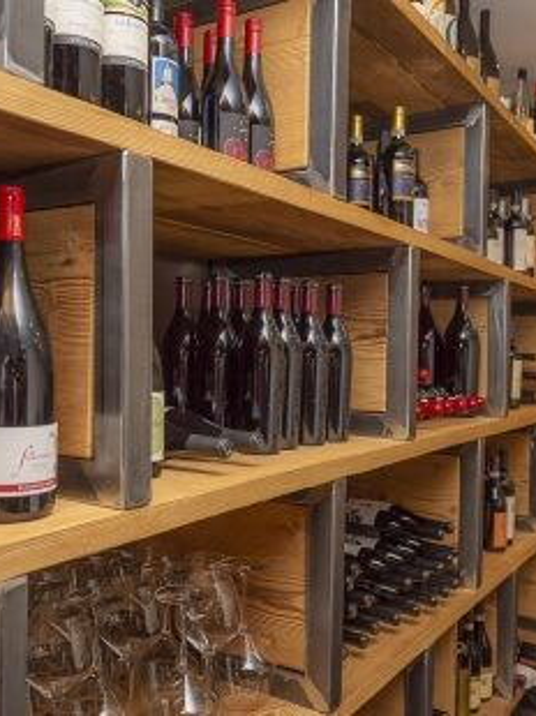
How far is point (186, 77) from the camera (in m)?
1.26
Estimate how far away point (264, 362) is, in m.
1.38
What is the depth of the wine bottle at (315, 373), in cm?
142.1
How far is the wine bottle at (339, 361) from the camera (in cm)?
151.1
